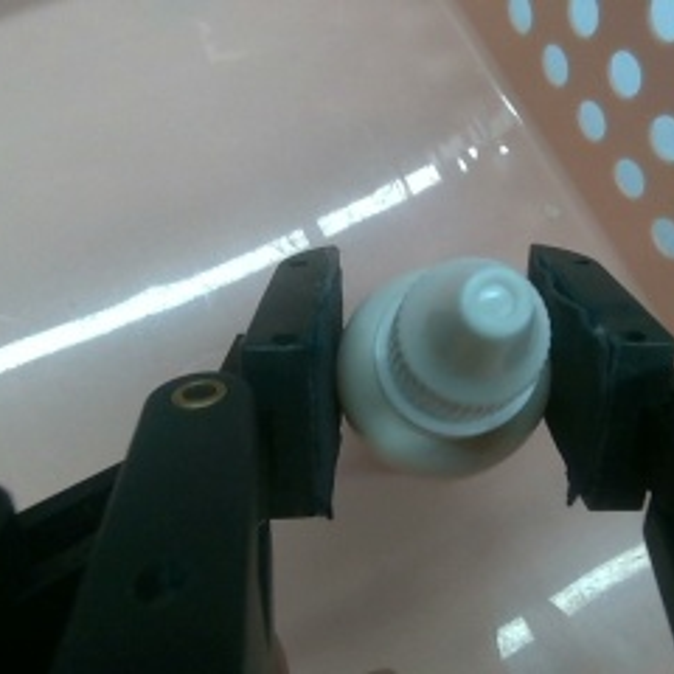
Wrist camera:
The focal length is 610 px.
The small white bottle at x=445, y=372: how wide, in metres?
0.03
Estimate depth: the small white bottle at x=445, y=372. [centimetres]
8
